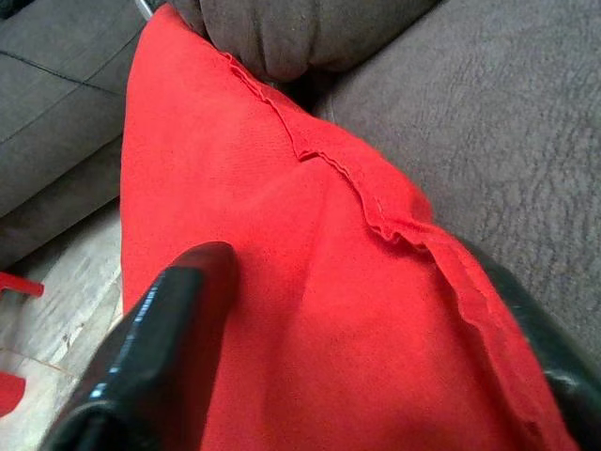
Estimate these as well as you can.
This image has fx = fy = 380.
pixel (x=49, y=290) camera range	93.4 cm
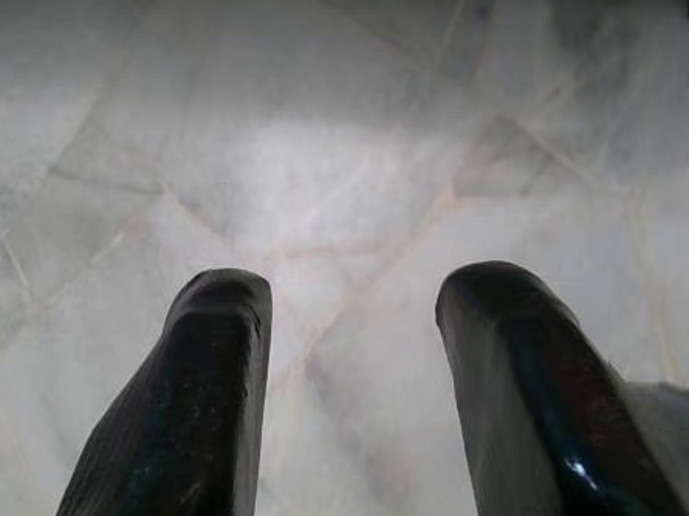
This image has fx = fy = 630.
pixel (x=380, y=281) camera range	65.6 cm
